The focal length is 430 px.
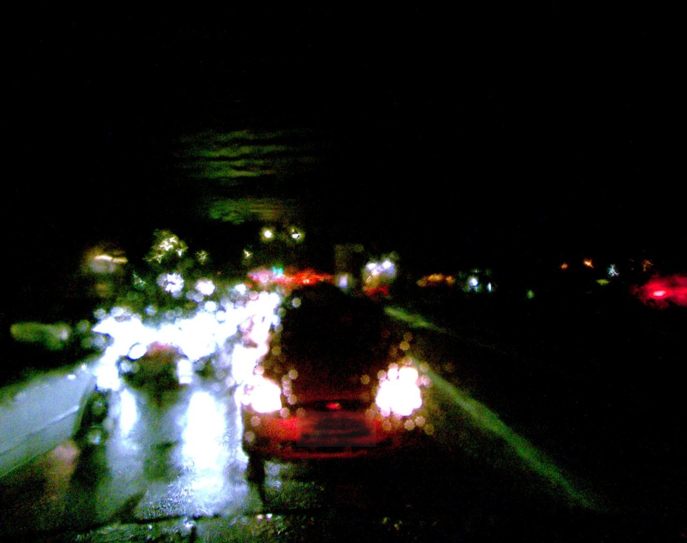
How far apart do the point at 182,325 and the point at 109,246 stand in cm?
1853

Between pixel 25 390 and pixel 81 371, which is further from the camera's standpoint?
pixel 81 371

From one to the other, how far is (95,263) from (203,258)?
177 ft

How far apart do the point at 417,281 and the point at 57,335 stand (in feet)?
236

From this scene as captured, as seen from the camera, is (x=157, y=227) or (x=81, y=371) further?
(x=157, y=227)

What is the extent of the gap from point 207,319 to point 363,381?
6294 millimetres

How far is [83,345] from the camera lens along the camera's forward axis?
171 inches

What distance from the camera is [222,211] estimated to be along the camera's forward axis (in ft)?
64.1

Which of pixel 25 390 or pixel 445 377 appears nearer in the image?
pixel 25 390

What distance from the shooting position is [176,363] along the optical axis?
8.00 m

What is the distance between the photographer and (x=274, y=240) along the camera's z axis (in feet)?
262

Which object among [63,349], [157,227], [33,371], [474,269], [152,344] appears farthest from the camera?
[474,269]

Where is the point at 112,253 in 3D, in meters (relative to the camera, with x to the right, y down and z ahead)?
(-12.97, -1.04, 23.93)

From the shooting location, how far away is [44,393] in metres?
3.53

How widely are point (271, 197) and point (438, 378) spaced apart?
1144 centimetres

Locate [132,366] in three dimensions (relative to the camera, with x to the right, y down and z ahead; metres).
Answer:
(-3.91, 1.76, 7.83)

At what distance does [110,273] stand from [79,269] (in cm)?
263

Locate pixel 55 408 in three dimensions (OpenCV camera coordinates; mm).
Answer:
(-2484, 1173, 3606)

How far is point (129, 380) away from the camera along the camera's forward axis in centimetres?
775

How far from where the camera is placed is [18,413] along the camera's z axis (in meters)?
3.18

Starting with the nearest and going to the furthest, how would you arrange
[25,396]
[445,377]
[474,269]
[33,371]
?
1. [25,396]
2. [33,371]
3. [445,377]
4. [474,269]

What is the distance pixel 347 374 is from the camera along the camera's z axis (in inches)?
159

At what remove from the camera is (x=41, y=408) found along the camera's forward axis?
11.2 feet
